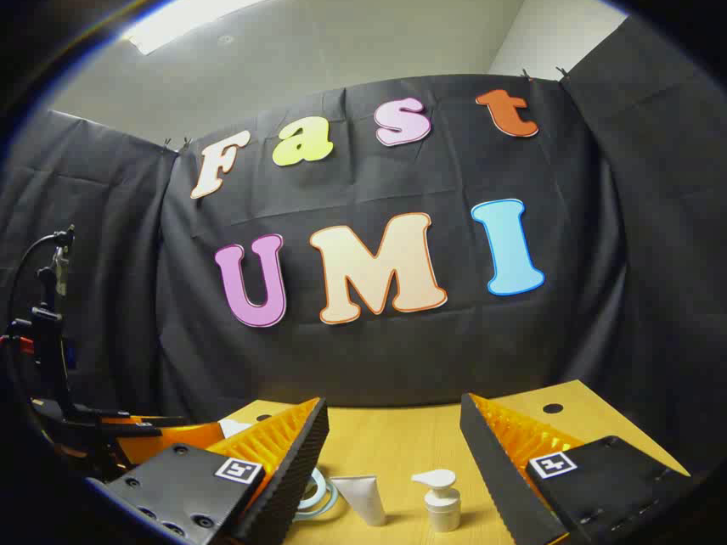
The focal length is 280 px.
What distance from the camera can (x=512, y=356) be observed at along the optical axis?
686 mm

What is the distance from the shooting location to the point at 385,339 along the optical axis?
78.7 cm

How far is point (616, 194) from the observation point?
61.0cm

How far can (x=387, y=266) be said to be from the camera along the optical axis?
809 mm

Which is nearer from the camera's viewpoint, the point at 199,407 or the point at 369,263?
the point at 369,263

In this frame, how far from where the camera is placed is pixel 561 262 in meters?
0.667

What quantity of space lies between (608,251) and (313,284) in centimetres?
98.7

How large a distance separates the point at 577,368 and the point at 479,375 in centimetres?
35.5

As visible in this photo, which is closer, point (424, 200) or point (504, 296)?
point (504, 296)

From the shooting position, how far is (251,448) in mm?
83

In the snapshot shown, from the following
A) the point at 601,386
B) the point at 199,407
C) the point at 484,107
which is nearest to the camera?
the point at 601,386

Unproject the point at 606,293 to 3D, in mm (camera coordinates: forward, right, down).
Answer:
(624, 790, 70)

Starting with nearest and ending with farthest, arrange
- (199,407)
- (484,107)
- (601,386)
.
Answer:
(601,386), (484,107), (199,407)

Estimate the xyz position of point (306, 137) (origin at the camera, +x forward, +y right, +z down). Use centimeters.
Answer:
(96.0, -24.5, -61.8)

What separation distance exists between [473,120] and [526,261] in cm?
64.4

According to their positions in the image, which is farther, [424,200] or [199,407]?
[199,407]

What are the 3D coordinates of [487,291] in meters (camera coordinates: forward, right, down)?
(0.723, 0.356, 0.061)

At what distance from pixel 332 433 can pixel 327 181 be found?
0.930 meters

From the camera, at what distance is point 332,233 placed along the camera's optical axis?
0.865 meters

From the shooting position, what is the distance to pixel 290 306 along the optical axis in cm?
86.7

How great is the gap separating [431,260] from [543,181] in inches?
20.00

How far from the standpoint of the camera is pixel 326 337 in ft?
2.725

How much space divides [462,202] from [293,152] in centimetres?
68.0
